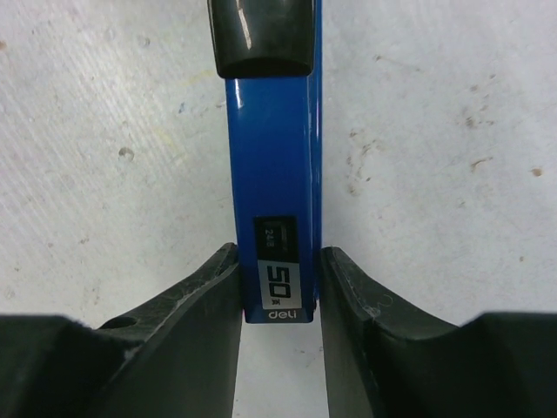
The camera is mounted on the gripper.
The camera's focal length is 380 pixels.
1. Tell me if the point at x=493, y=148 is beyond 8 cm from the camera. Reply YES or NO.
YES.
2. Looking at this photo, what's the depth of the point at x=254, y=159? I need it in centimetres.
10.6
3. How far from the blue stapler @ x=275, y=166 is the point at x=449, y=219? I need it in centimetres.
10.7
4. What's the depth to the blue stapler @ x=275, y=166? I need it in centimetres.
10.7
5. Can you tell if the point at x=305, y=37 is closer to the camera than the point at x=45, y=189? Reply YES or NO.
YES.
6. Based on this photo, what's the distance between the point at x=71, y=238 and the point at x=254, y=159? I need it in centimetres.
11.2
